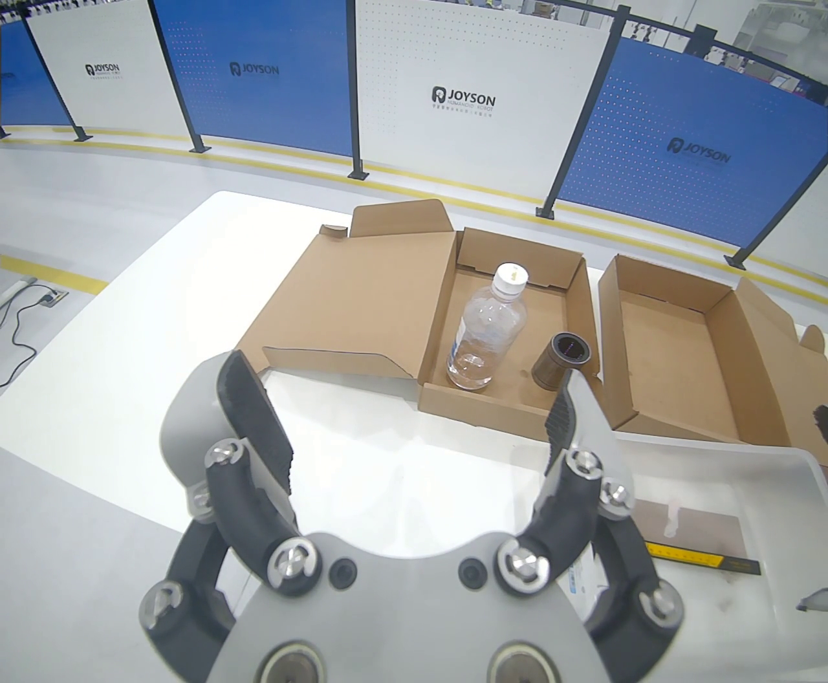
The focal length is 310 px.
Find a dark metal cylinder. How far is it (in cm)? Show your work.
Location: (562, 359)
Endpoints: (534, 381), (582, 338)
Size in pixels = √((582 − 534)² + (381 − 338)²) = 64 px
Actual size ≈ 8.3 cm
Depth = focal length × actual size / size in pixels = 310 × 8.3 / 64 = 40.2 cm
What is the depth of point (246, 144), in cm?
247.2
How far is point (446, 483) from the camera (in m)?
0.353
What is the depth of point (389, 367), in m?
0.335
